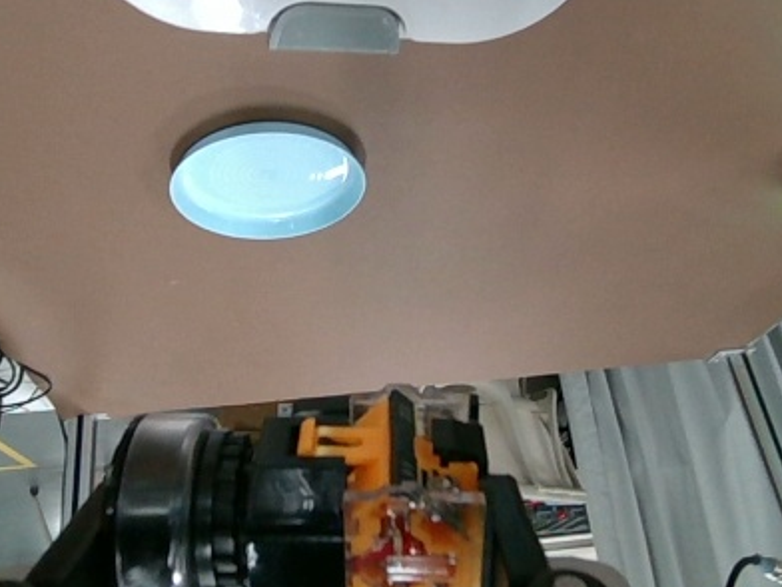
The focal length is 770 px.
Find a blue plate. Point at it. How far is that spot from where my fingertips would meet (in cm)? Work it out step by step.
Where the fingertips would meet: pixel (304, 505), depth ~ 16.4 cm
Blue plate: pixel (260, 180), depth ~ 74.1 cm
Ahead = object depth - fingertip depth = 74.1 - 16.4 = 57.7 cm
Right of the fingertips ~ -8.1 cm
Down from the fingertips ~ -10.2 cm
Straight-line distance = sqrt(ahead**2 + right**2 + down**2) = sqrt(57.7**2 + (-8.1)**2 + (-10.2)**2) = 59.2 cm
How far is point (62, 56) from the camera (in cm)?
57.6
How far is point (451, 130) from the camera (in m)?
0.71
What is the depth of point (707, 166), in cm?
81.3
